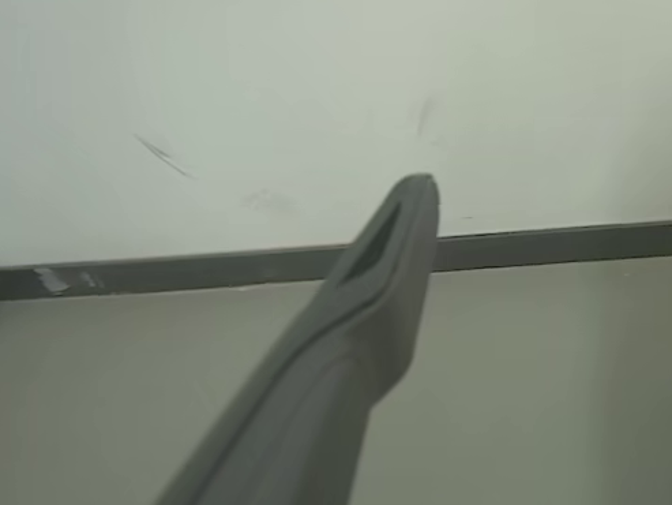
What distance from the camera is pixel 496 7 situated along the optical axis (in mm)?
496

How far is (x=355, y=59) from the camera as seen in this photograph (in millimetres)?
564

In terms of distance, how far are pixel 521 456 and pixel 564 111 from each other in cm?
28.1

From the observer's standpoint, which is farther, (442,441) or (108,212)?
(108,212)

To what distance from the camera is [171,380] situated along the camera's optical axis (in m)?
0.712

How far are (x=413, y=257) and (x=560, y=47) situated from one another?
46.9 cm

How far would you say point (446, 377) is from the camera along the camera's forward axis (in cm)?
60.9

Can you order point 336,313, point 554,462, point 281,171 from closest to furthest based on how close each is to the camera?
point 336,313 → point 554,462 → point 281,171

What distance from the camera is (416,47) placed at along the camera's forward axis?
540mm

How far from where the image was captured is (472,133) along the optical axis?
0.584m

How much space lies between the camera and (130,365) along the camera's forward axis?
0.744 meters

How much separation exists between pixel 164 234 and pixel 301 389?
0.709 m

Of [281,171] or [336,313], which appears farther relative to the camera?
[281,171]

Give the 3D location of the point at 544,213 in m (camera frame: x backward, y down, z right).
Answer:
(-0.627, -0.034, 0.195)

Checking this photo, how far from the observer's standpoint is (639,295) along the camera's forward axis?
0.599m

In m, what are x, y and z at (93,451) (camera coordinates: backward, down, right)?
(-0.676, 0.166, -0.198)

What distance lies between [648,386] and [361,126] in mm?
331

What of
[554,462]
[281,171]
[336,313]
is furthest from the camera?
[281,171]

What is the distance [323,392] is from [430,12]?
487mm

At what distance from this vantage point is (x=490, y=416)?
0.564 meters

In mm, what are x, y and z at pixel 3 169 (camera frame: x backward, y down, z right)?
(-753, -83, -311)

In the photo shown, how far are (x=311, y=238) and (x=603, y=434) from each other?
345 mm
